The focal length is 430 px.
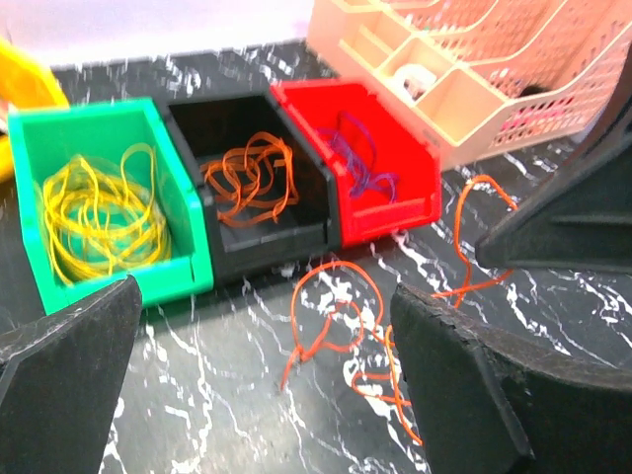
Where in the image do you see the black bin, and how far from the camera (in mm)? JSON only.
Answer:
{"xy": [273, 242], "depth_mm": 353}

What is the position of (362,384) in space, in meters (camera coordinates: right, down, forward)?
(0.036, 0.116, 0.340)

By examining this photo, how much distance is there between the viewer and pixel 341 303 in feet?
1.260

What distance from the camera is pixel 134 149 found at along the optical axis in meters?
0.388

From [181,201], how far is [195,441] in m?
0.173

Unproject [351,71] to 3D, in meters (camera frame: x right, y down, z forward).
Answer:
(0.049, -0.238, 0.623)

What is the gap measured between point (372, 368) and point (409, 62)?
0.432 m

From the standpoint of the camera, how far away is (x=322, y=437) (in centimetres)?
30.5

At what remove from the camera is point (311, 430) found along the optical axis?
0.306m

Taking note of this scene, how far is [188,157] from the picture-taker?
1.117 ft

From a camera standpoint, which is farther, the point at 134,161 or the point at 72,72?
the point at 72,72

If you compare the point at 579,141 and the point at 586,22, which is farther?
the point at 579,141

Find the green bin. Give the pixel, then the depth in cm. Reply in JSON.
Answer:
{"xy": [28, 212], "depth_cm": 26.8}

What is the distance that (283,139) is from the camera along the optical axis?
0.412m

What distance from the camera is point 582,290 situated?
18.57 inches

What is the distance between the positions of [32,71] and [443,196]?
1.489 ft

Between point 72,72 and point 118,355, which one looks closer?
point 118,355

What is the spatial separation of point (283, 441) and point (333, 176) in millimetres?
213

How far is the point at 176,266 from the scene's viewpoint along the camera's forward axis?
12.29 inches
